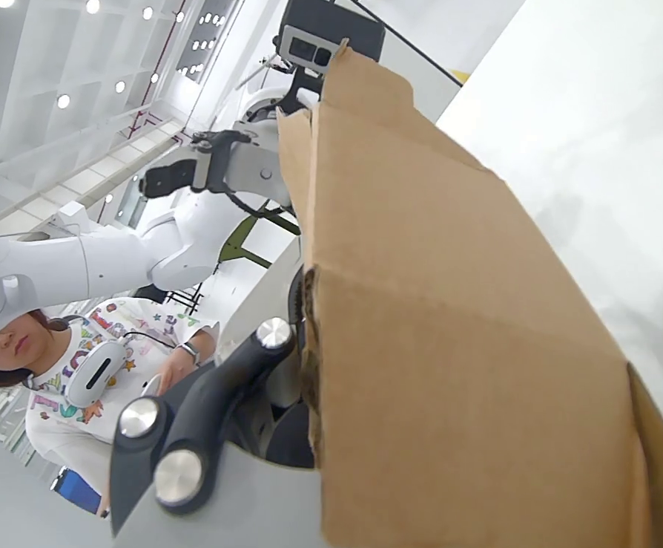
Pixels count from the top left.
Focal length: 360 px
Operator: quick check: the point at (55, 213) or the point at (644, 192) closer to cam?
a) the point at (644, 192) b) the point at (55, 213)
Robot: a
Operator: Estimate the depth separation of the point at (58, 135) relative to the point at (21, 18).
a) 1.33 metres b) 0.40 metres c) 0.73 metres d) 2.43 metres
Robot: a
Operator: Which is farther out, the point at (62, 87) or the point at (147, 67)?
a) the point at (62, 87) b) the point at (147, 67)
Robot: b
Operator: At what distance from the camera does the point at (152, 96) appear?
a) 2.75 metres b) 1.39 metres c) 0.70 metres d) 5.44 metres
Robot: d
